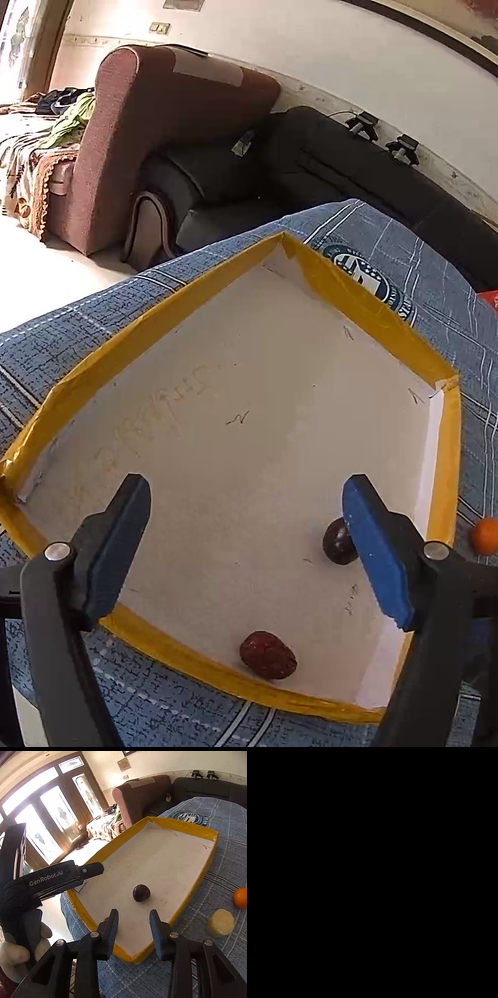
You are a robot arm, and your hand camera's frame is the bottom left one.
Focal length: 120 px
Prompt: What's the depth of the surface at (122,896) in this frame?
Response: 22 cm

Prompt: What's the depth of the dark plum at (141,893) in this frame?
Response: 18 cm

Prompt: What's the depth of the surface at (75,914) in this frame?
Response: 22 cm

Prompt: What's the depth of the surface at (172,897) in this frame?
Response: 18 cm

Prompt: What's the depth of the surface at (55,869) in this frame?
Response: 10 cm

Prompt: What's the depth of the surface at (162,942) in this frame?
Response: 7 cm

